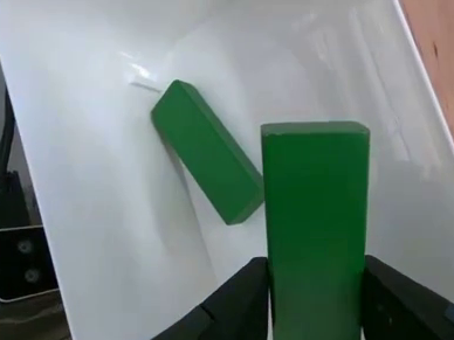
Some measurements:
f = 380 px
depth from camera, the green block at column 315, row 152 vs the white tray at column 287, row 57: closer
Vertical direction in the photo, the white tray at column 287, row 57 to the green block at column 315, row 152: down.
